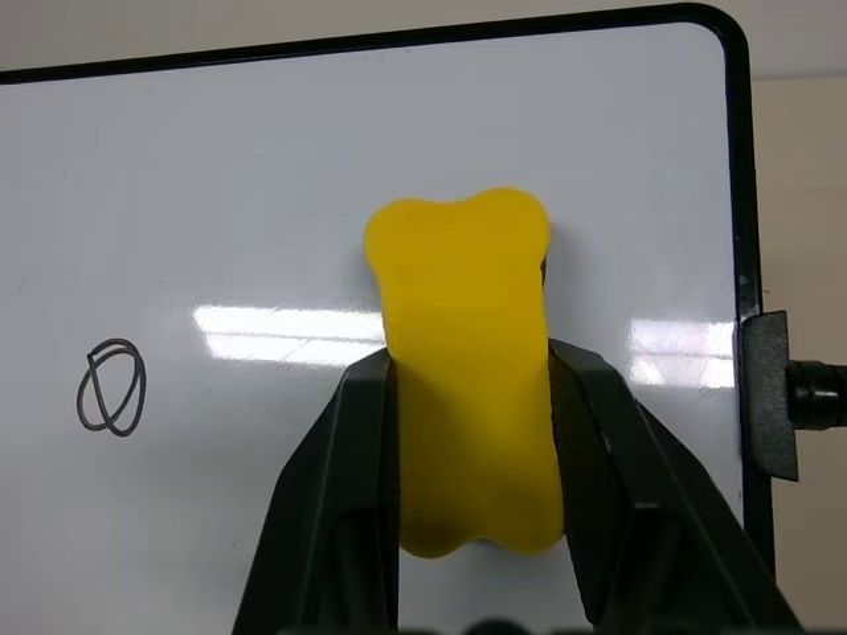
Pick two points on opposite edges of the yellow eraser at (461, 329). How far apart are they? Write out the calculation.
Real size: about 6.2 cm
Endpoints: (455, 201), (471, 542)
Size in pixels = sqrt((471 - 455)^2 + (542 - 201)^2) = 341 px
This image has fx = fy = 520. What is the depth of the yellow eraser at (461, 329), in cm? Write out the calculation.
Distance = focal length * real size / size in pixels = 520 * 6.2 / 341 = 9.5 cm
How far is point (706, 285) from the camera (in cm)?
10.7
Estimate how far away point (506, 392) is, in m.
0.090
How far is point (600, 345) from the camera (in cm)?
10.9
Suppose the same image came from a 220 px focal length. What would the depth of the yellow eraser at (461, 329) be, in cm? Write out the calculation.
Distance = focal length * real size / size in pixels = 220 * 6.2 / 341 = 4.0 cm
